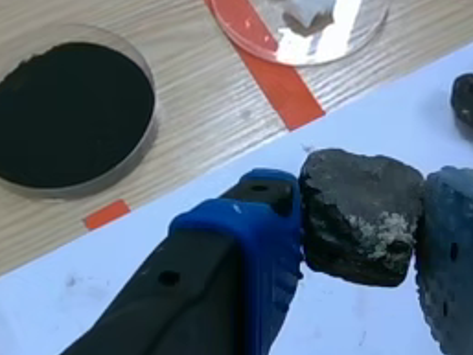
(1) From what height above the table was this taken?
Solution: 12 inches
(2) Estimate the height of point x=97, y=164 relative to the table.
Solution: 0 inches
